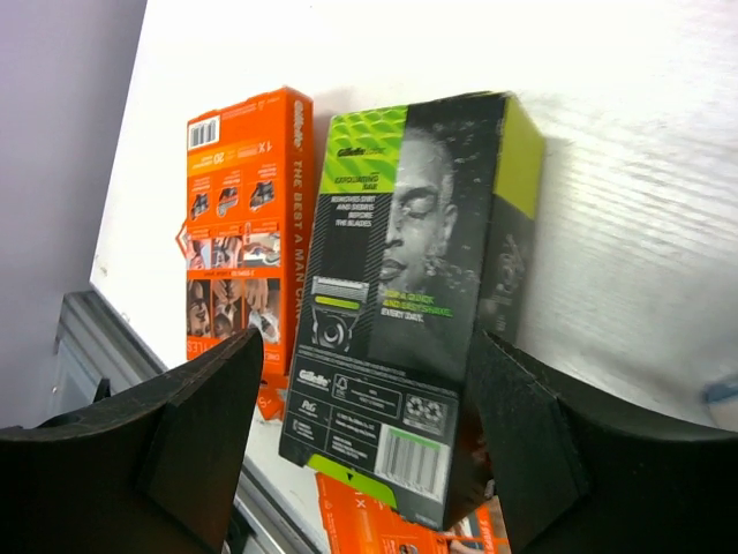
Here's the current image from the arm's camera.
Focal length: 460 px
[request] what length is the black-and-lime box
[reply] 6.9 inches
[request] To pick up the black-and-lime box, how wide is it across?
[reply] 4.2 inches
